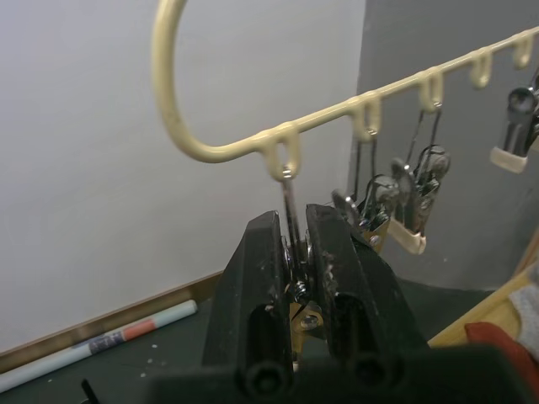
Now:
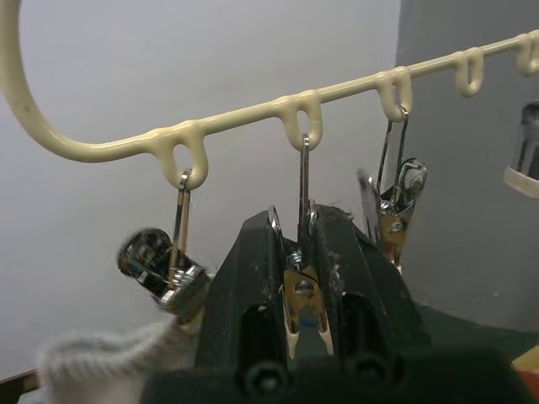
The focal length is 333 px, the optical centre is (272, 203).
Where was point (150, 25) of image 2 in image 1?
out of view
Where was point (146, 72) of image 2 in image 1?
[113, 41]
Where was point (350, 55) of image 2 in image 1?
[323, 28]
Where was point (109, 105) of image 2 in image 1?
[74, 76]
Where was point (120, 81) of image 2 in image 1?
[86, 50]
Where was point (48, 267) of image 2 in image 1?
[14, 248]
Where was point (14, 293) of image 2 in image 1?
out of view
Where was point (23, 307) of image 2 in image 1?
out of view
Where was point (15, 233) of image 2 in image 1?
out of view
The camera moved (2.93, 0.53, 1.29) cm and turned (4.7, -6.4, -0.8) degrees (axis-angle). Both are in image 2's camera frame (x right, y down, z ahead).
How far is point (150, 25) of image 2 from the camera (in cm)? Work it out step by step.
Same point in image 1: out of view, so can't triangulate
Estimated depth ≈ 64.2 cm
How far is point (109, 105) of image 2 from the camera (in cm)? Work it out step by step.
Same point in image 1: (74, 76)
Lens distortion: too large to triangulate
Estimated depth ≈ 67.1 cm
